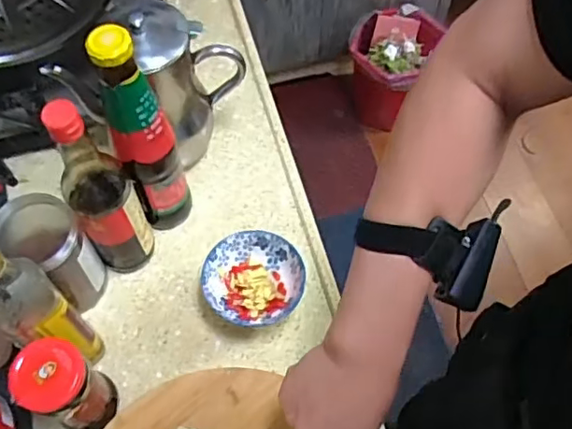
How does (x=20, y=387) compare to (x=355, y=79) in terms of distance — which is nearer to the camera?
(x=20, y=387)

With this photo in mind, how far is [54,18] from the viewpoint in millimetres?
647

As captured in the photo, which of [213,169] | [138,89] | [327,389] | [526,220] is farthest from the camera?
[526,220]

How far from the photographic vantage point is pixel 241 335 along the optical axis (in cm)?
64.4

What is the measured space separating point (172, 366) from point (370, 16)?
138.1 cm

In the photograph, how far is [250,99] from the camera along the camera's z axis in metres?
0.832

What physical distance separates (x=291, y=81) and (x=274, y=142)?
126.6cm

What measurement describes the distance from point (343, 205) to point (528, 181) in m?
0.501

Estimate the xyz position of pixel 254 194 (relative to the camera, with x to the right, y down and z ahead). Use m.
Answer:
(-0.041, -0.023, 0.743)

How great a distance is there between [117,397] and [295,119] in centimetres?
137.2

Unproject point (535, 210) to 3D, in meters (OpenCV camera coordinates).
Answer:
(0.693, -0.004, 1.684)

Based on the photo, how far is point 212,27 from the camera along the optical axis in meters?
0.888

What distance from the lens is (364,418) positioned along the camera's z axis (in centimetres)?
43.9

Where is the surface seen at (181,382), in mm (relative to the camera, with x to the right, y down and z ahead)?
(-111, 180, 600)

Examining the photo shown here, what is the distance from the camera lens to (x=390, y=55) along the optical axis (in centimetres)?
167.5

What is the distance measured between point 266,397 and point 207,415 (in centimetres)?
6.4

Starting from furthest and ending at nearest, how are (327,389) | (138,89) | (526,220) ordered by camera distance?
1. (526,220)
2. (138,89)
3. (327,389)

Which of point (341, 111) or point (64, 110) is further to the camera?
point (341, 111)

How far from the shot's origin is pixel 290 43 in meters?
1.810

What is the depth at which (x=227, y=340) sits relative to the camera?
2.100 ft

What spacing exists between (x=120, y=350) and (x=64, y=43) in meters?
0.354

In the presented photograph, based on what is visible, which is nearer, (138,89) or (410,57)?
(138,89)

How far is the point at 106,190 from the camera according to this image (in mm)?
571
